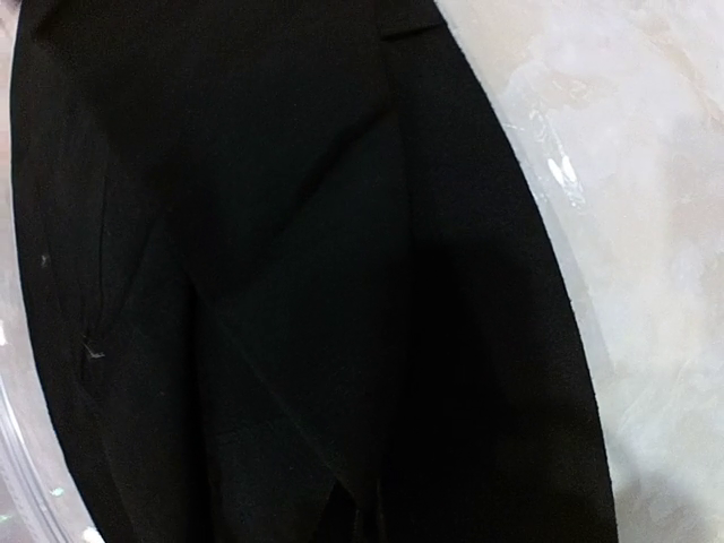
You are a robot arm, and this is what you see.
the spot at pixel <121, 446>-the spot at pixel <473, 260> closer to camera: the spot at pixel <473, 260>
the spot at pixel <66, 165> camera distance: 15.9 cm
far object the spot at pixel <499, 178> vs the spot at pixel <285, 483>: the spot at pixel <285, 483>
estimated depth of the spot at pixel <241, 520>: 12.9 cm
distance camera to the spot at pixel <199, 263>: 14.0 cm
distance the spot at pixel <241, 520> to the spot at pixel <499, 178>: 15.8 cm
